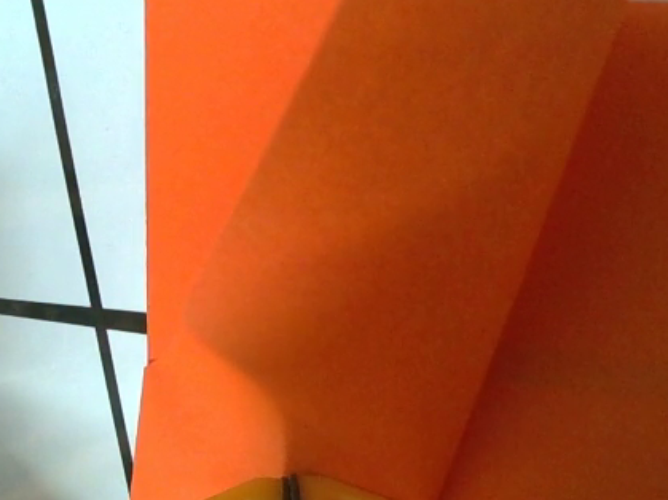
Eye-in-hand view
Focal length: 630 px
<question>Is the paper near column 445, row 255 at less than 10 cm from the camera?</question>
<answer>yes</answer>
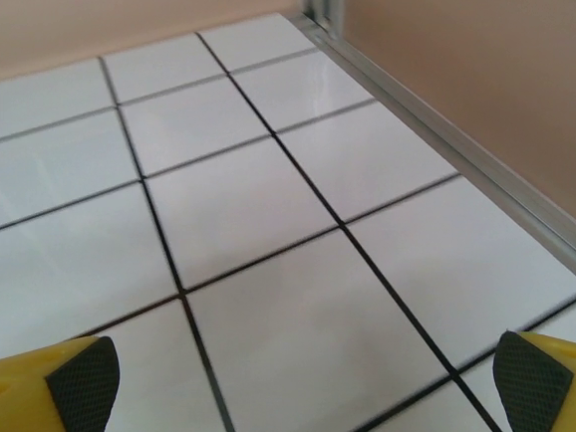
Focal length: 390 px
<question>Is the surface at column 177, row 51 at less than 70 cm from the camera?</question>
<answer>yes</answer>
